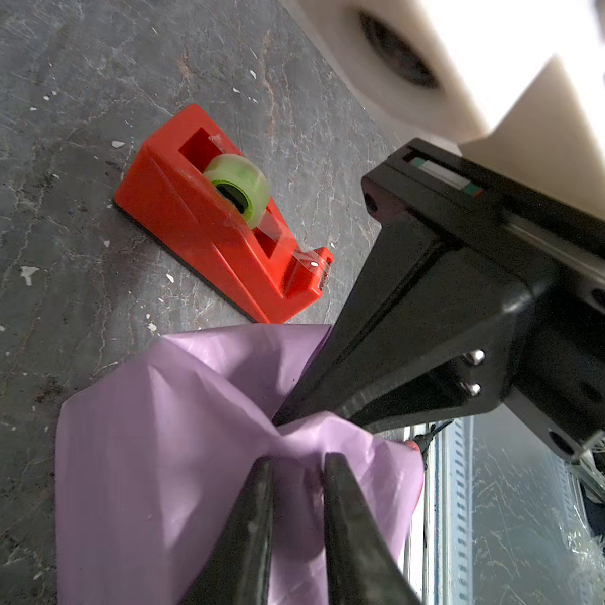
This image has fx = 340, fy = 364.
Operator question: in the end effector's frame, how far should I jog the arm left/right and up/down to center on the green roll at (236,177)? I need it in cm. 3.8cm to the left, then 5.0cm up
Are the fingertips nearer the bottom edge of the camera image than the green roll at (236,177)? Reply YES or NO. YES
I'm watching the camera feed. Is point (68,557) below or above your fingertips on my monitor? below
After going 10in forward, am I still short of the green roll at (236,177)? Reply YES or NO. NO
